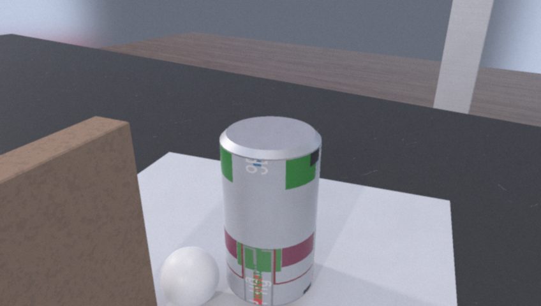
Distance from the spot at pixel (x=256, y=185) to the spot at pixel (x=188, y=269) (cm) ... 7.8
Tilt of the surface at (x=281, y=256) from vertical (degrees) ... 0
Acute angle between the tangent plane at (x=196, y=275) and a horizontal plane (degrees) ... 49
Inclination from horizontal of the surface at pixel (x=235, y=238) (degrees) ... 90
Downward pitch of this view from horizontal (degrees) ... 25
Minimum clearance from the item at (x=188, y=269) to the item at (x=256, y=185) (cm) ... 0.7
